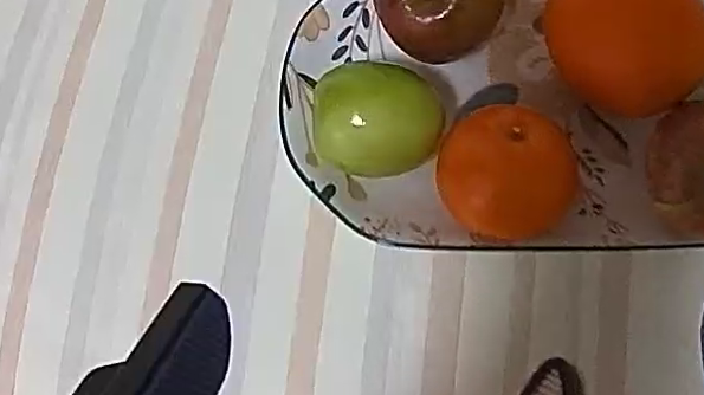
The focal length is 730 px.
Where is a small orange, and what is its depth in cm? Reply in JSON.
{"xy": [508, 173], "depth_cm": 30.4}
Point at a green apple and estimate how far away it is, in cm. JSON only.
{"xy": [378, 116], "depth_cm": 31.1}
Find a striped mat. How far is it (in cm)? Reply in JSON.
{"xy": [174, 24], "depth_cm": 39.0}
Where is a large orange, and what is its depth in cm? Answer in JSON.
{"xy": [630, 30], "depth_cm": 31.3}
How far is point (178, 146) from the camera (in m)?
0.362
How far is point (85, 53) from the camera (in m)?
0.380
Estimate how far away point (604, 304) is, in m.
0.339
